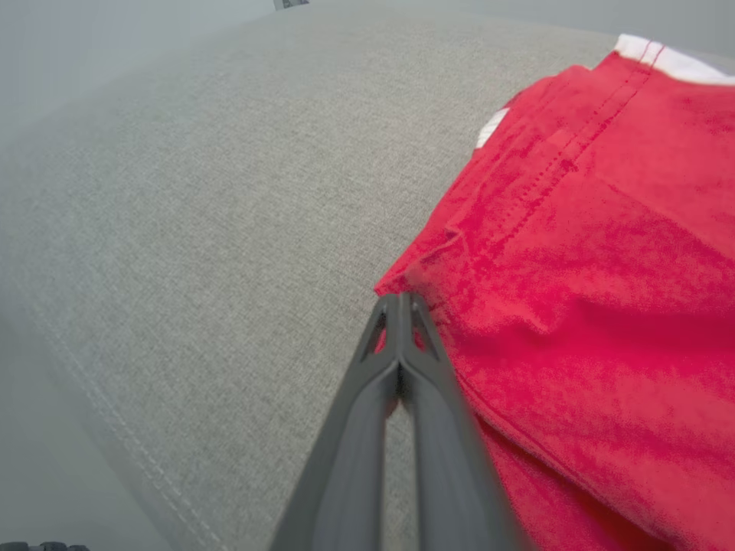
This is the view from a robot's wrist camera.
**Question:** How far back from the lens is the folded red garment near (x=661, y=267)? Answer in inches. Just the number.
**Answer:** 4.0

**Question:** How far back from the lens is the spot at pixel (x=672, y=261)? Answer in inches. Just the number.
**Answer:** 3.9

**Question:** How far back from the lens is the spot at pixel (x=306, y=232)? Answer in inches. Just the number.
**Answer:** 7.7

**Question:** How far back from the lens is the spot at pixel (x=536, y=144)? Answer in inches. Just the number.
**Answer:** 4.8

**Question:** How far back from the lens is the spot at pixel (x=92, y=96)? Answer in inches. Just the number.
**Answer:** 14.4

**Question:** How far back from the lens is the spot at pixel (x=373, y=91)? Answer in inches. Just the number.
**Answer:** 10.7

